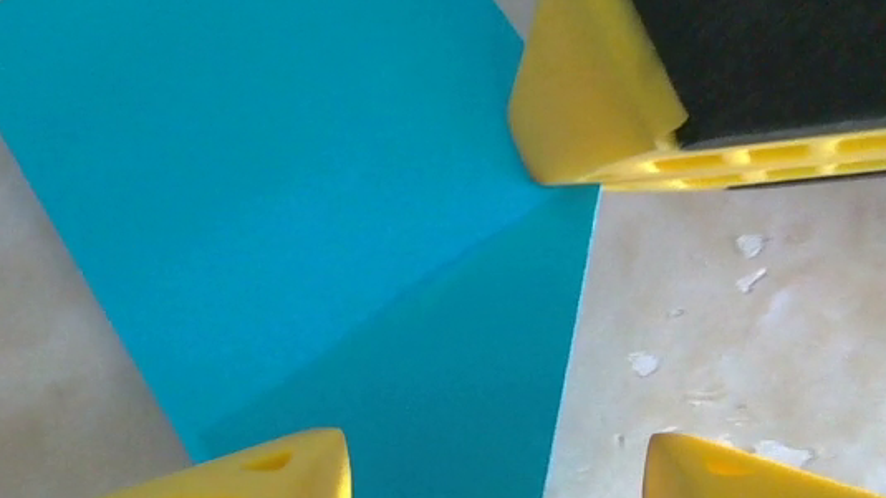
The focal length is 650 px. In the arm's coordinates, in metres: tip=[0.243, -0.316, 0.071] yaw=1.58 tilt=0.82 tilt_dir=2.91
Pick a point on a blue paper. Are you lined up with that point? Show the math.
Blue paper: pixel (214, 129)
Spot straight below the gripper: (434, 460)
Offset right in the image: about -0.051 m
Offset up in the image: about 0.064 m
Image right, in the arm's axes = (cos(yaw), sin(yaw)) = (cos(1.58), sin(1.58)) = (-0.009, 1.000)
Image up, in the arm's axes = (-sin(yaw), cos(yaw)) = (-1.000, -0.009)
Move = offset right * image right + offset up * image up = -0.051 * (-0.009, 1.000) + 0.064 * (-1.000, -0.009) = (-0.064, -0.052) m
New position = tip + move = (0.243, -0.316) + (-0.064, -0.052) = (0.179, -0.368) m
Length of the move = sqrt((-0.064)^2 + (-0.052)^2) = 0.082 m
Lined up (within 0.02 m)? 0.082 >= 0.02, so no
